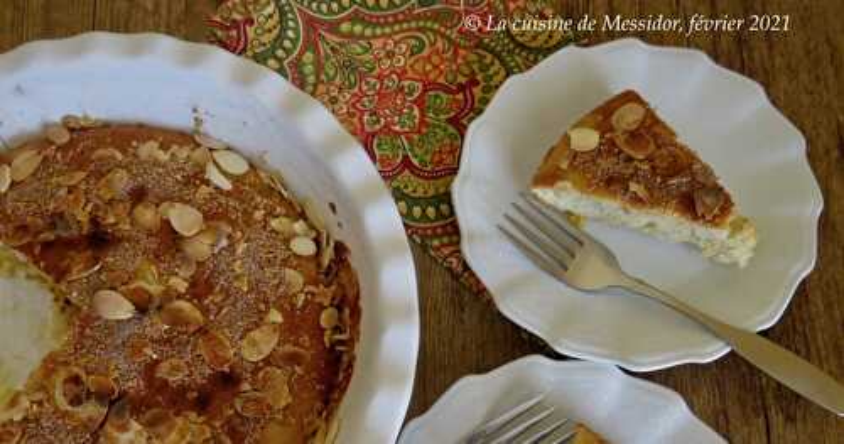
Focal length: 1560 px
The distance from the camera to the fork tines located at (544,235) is 81 cm.
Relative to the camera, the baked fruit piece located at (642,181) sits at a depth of 81 cm.
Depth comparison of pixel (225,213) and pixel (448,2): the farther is pixel (448,2).
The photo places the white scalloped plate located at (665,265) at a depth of 82 cm.
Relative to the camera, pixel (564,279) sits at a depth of 80 cm.
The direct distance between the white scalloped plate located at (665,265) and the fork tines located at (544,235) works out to 7 cm.
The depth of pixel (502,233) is 81 cm.
